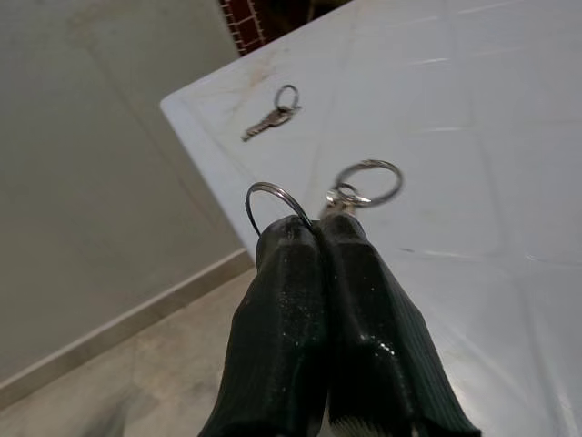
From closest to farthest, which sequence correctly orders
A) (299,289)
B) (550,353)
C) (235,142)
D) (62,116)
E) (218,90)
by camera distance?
(299,289) < (550,353) < (235,142) < (218,90) < (62,116)

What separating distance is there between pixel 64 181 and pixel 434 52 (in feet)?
2.86

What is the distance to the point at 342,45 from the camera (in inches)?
18.01

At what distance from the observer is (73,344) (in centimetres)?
107.6

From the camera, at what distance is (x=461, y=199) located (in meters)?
0.21

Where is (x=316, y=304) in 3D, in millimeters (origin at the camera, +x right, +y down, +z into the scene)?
(4, 15, 63)

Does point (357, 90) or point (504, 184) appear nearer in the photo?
point (504, 184)

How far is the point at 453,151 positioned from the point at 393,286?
0.666ft

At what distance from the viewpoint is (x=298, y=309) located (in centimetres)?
6.0

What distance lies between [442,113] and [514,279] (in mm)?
156

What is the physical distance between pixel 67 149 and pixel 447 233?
0.93 meters

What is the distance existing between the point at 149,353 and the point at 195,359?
6.81 inches

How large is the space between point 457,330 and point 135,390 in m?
1.11

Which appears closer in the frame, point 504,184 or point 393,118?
point 504,184

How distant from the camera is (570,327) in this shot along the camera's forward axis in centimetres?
14.1

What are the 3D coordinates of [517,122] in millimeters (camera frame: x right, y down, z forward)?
(151, -63, 241)

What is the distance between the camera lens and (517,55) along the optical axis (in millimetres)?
304

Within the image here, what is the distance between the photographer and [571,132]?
21.9 centimetres

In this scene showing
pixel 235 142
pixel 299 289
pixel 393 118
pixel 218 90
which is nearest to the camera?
pixel 299 289

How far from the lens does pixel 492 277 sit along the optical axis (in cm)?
16.7

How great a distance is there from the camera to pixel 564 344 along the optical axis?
13.7 cm

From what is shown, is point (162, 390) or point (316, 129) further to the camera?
point (162, 390)

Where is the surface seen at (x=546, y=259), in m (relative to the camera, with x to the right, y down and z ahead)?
(0.115, 0.019, 0.164)
